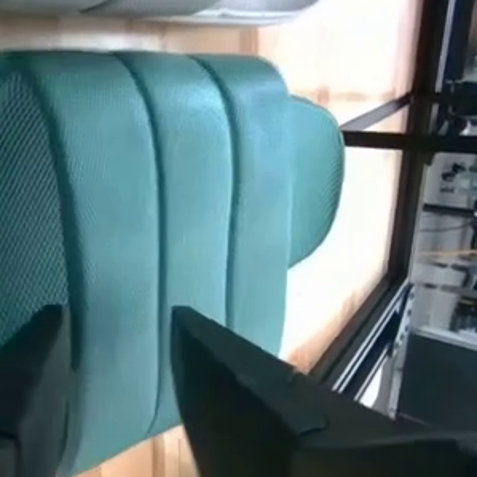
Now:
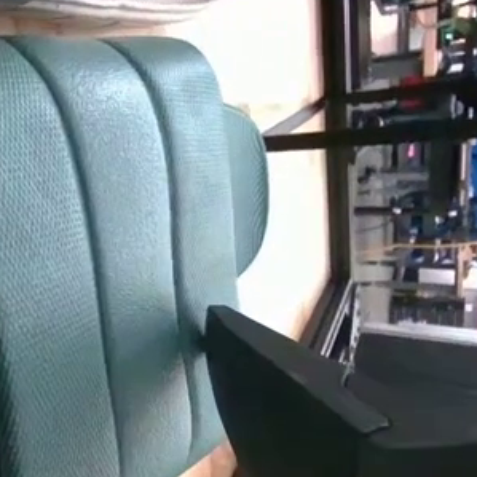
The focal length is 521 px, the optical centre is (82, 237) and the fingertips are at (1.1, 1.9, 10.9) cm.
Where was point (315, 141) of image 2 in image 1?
[392, 141]
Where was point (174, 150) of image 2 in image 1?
[241, 156]
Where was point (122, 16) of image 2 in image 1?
[221, 22]
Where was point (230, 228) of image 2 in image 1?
[287, 222]
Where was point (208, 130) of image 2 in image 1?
[273, 139]
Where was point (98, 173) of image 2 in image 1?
[174, 174]
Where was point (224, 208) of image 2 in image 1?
[286, 199]
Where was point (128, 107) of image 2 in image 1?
[207, 119]
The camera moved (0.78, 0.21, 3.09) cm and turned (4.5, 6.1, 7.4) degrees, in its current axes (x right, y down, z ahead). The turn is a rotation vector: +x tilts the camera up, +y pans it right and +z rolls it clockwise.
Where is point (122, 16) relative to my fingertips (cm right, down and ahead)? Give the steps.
In image 1: (221, 22)
Lens distortion: small
Corrected for the turn = (221, 22) rotated by (-4.5, -6.1, -7.4) degrees = (135, 60)
Shift in y = 60 - 16 = 44 px
Pixels from centre = 60 - 237 = -177 px
Depth = (focal length * move down - pixels from centre * move ahead) / shift = (521 * 0.21 - (-177) * 3.09) / 44 = (109.41 - (-546.93)) / 44 = 656.34 / 44 = 14.9 cm
Right of the camera = (x - centre x) * depth / focal length = (122 - 82) * 14.9 / 521 = 1.1 cm
Down from the camera = (y - centre y) * depth / focal length = (16 - 237) * 14.9 / 521 = -6.3 cm
Offset = (right, down, depth) - fingertips = (1.1, -6.3, 14.9) - (1.1, 1.9, 10.9) = (0.0, -8.2, 4.0) cm
Between the fingers? no
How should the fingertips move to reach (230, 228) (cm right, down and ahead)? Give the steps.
In image 1: (287, 222)
Lens distortion: small, but the parallax is too slight for a reliable depth
Estimated depth: about 11.7 cm
Right of the camera = (x - centre x) * depth / focal length = (230 - 82) * 11.7 / 521 = 3.3 cm
Down from the camera = (y - centre y) * depth / focal length = (228 - 237) * 11.7 / 521 = -0.2 cm
Offset = (right, down, depth) - fingertips = (3.3, -0.2, 11.7) - (1.1, 1.9, 10.9) = (2.2, -2.1, 0.8) cm
Between the fingers? maybe
